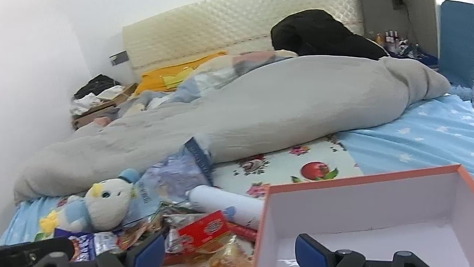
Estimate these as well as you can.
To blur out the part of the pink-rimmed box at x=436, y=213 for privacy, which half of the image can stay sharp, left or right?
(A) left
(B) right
(A)
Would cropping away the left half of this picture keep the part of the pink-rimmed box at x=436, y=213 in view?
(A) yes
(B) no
(A)
